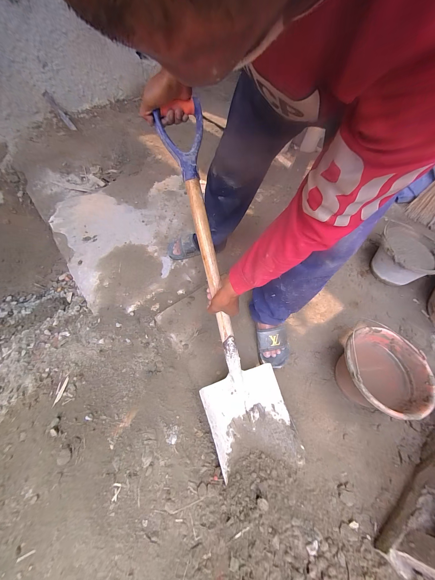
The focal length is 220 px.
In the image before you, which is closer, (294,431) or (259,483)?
(259,483)

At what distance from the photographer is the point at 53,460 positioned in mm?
512

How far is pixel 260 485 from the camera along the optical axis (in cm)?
54.7

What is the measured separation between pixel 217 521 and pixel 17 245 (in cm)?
150.2

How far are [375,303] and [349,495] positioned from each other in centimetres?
66.2

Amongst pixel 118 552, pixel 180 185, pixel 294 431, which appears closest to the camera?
pixel 118 552

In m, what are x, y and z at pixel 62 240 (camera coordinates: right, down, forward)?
(-0.710, -0.227, 1.021)

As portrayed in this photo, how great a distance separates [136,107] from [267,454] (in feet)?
7.298

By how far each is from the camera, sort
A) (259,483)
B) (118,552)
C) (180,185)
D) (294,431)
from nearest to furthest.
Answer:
1. (118,552)
2. (259,483)
3. (294,431)
4. (180,185)

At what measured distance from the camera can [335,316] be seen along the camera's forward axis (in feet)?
2.849

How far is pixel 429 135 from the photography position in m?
0.151

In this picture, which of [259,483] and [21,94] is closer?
[259,483]

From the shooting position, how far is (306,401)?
2.318 ft

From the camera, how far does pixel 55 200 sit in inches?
47.95

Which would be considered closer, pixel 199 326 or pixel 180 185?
pixel 199 326

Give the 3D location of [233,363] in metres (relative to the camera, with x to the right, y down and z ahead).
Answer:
(0.044, 0.202, 0.615)

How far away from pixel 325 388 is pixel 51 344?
37.17 inches

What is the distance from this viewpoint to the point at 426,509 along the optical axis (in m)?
0.500

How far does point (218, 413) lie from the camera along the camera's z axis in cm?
63.1

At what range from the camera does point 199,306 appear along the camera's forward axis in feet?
2.823

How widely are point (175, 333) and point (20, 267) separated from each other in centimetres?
97.3

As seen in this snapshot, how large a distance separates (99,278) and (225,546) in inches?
35.09

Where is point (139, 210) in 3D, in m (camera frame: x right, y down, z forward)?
(-0.402, -0.410, 1.153)
